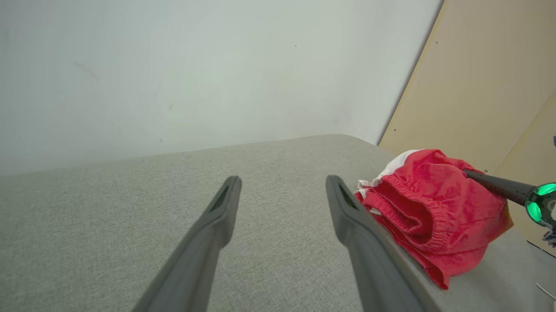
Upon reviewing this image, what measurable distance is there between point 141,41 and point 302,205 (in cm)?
48.2

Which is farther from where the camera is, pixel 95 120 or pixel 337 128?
pixel 337 128

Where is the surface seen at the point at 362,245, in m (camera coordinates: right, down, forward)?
(0.026, 0.029, 0.066)

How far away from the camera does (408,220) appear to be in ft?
0.800

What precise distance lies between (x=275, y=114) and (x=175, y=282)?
2.461 ft

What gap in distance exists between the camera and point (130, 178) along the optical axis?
278 mm

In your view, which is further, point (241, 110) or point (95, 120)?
point (241, 110)

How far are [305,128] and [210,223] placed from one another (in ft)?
2.891

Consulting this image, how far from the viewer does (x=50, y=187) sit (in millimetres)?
240

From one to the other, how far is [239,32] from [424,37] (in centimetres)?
108.1

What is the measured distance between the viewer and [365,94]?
1107 mm

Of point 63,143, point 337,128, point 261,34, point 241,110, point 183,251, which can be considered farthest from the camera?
point 337,128

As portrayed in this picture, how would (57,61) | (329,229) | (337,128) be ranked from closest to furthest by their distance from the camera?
(329,229), (57,61), (337,128)

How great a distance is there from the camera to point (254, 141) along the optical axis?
2.552ft

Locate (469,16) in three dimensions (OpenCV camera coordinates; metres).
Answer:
(0.831, -0.586, 0.878)

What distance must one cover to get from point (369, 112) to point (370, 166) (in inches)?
34.77

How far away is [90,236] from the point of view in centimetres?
18.6

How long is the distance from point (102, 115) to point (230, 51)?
344 mm

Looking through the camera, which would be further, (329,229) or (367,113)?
(367,113)

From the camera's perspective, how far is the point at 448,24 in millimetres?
961

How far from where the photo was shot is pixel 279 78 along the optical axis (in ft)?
2.388

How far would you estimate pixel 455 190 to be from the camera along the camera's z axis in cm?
22.7

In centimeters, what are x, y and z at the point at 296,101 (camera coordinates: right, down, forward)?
(7.3, -19.2, 82.4)
